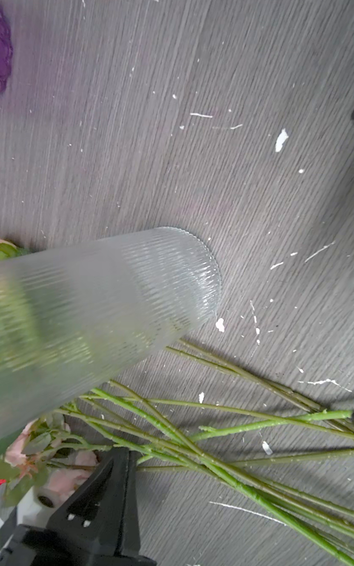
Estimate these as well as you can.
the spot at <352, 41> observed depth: 13.8 centimetres
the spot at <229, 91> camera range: 17.7 centimetres
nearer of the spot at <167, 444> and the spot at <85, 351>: the spot at <85, 351>
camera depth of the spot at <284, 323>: 19.9 centimetres
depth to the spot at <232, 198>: 19.5 centimetres
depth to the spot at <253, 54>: 16.4 centimetres
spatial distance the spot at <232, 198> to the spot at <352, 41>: 10.3 centimetres
